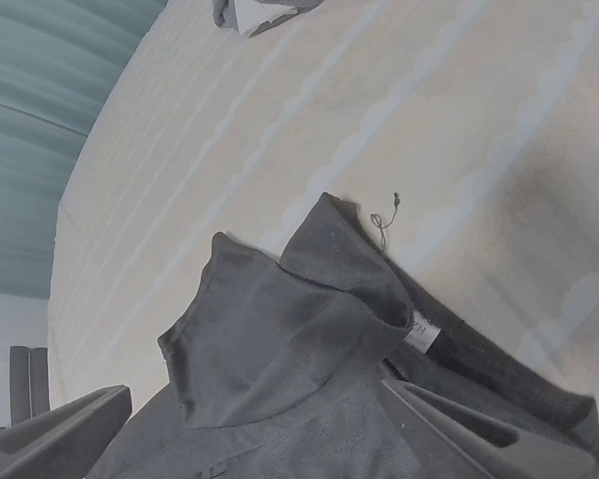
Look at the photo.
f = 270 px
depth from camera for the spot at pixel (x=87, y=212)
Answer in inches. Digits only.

23.4

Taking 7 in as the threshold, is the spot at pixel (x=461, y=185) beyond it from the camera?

nope

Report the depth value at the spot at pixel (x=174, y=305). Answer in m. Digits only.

0.256

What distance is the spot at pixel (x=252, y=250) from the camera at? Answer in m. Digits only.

0.207

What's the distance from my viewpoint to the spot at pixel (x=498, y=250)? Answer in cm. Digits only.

12.4

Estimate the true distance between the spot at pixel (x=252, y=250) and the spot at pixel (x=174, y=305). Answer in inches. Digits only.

4.8

